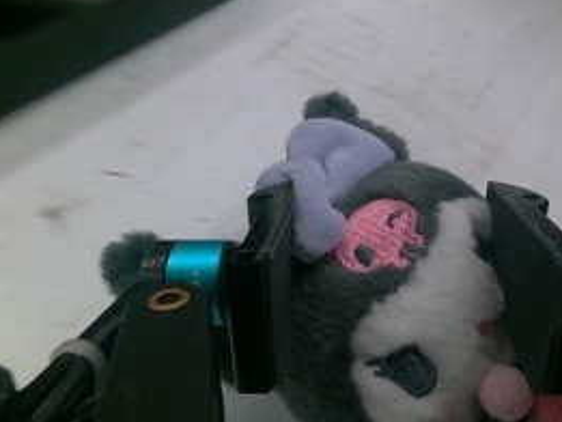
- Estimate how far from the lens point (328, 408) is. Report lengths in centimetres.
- 9.4 cm.
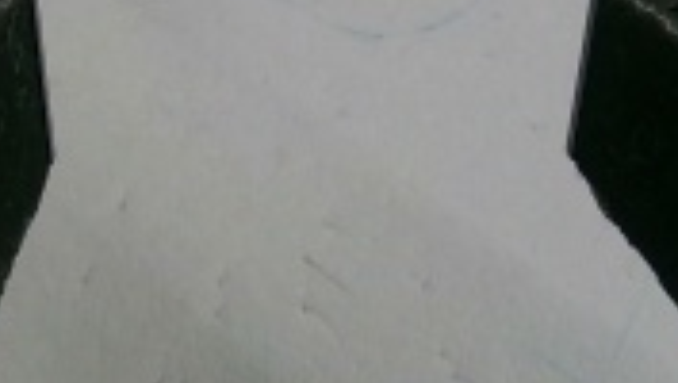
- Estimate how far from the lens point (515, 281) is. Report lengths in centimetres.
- 19.4 cm.
